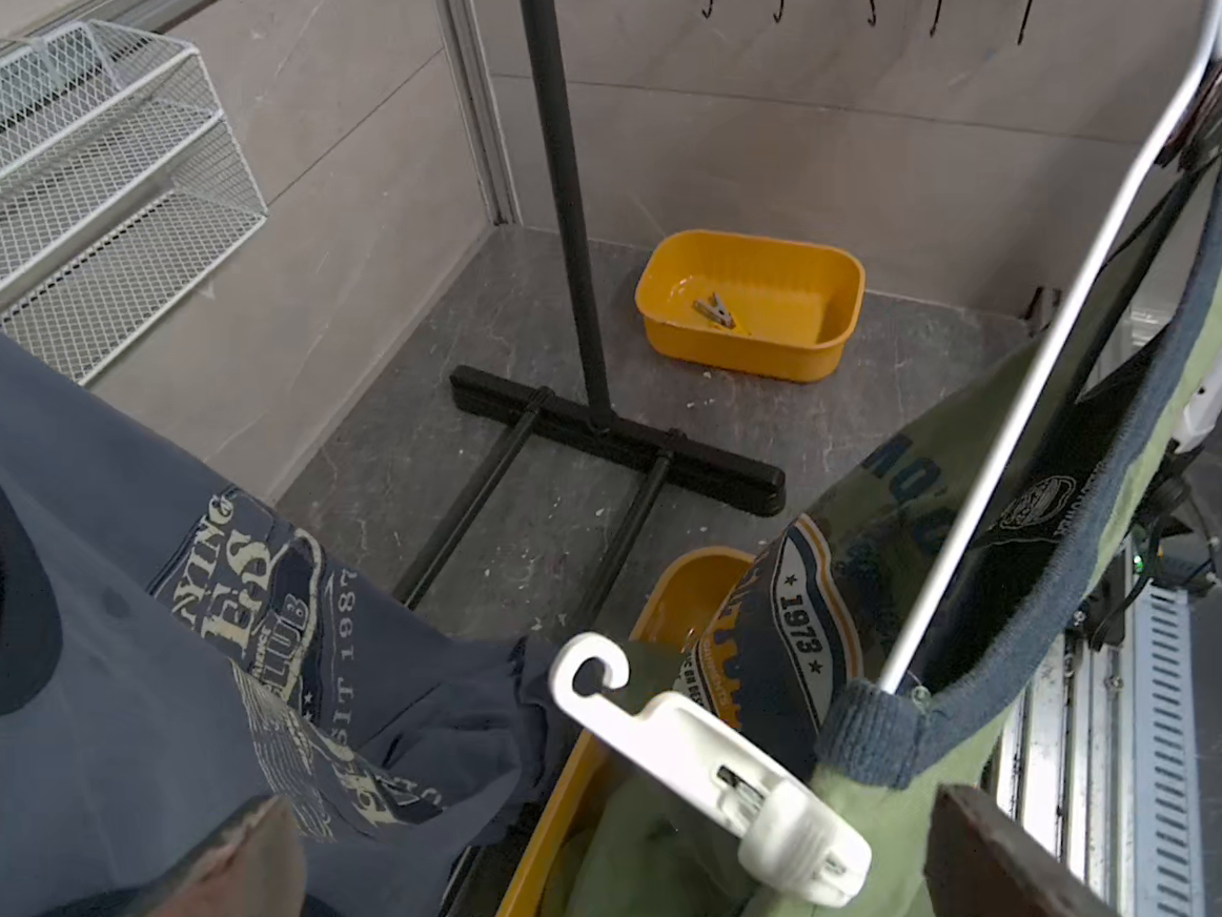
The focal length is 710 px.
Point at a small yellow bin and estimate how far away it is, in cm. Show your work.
Pixel: (790, 289)
Opposite edges: (638, 283), (856, 321)
Span in the image = sqrt((856 - 638)^2 + (321 - 283)^2) = 221 px
Real span ≈ 25.8 cm
Depth = focal length * real span / span in the image = 710 * 25.8 / 221 = 82.9 cm
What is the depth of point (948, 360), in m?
0.790
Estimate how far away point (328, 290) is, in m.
0.806
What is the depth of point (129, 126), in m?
0.517
